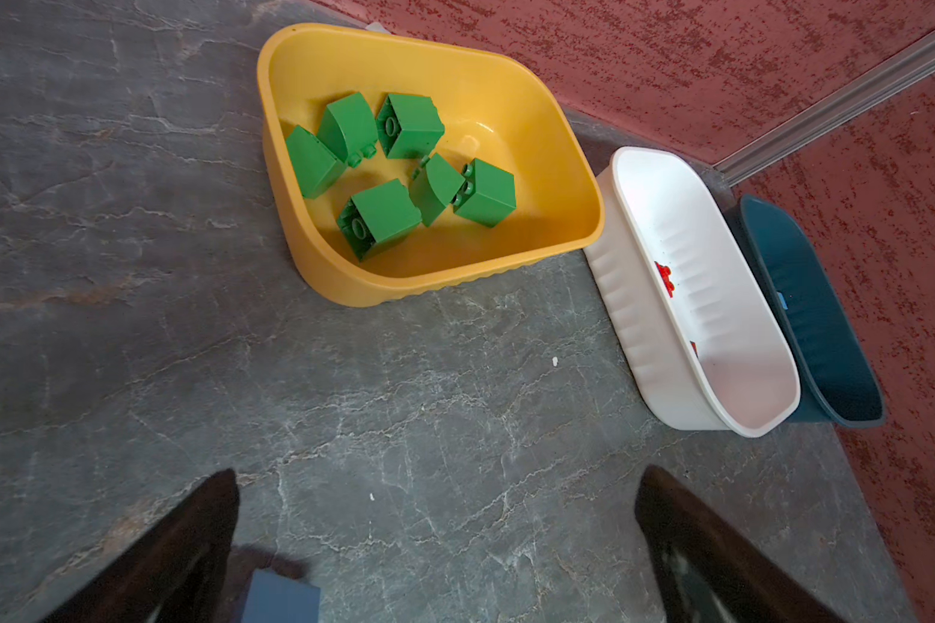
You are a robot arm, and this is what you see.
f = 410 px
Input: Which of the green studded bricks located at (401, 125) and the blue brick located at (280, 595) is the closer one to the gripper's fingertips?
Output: blue brick
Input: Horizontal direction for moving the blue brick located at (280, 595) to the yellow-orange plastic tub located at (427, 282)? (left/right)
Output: right
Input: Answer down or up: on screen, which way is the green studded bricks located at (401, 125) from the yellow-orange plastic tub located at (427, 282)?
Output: up
